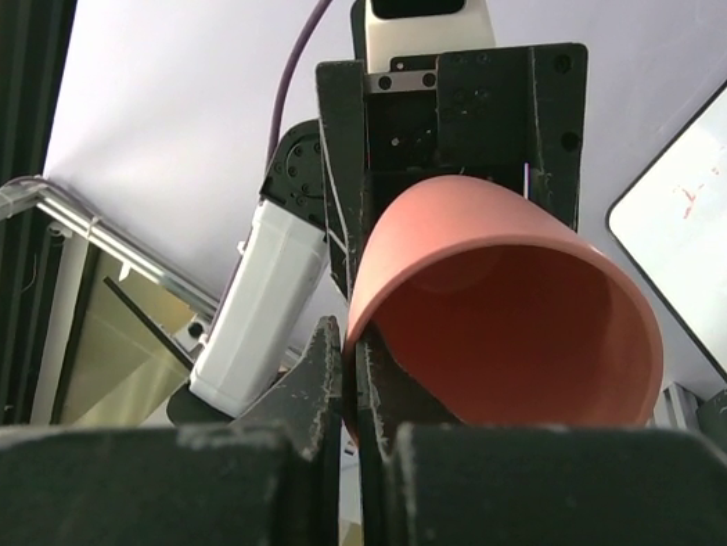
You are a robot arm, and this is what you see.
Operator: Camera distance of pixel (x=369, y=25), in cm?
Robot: Around 24.7 cm
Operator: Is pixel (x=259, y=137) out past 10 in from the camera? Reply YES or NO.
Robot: YES
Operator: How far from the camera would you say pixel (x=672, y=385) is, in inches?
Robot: Around 26.2 in
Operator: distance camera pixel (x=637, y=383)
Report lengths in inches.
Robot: Around 5.1 in
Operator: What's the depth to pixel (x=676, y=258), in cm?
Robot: Around 51.9 cm
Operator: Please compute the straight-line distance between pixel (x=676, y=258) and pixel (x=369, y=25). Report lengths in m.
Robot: Around 0.415 m
